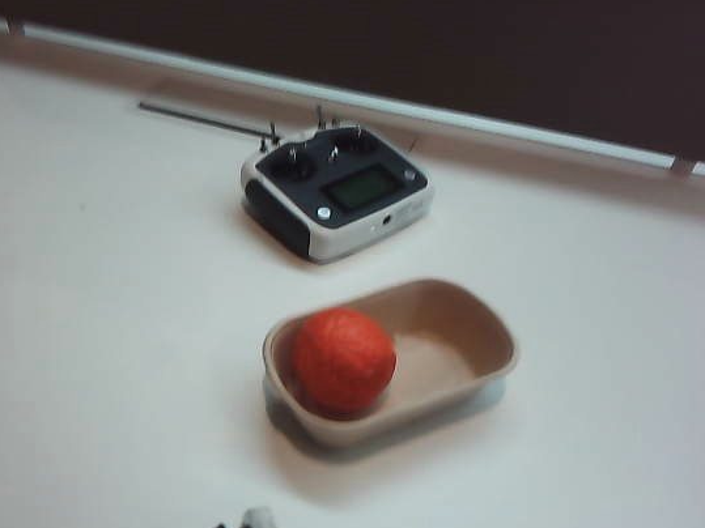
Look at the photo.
Am I right that the orange is wider than 10 cm? no
Width across the white-and-black handheld controller, please. ~17.4 cm
I want to know how far the white-and-black handheld controller is from the camera. ~58.9 cm
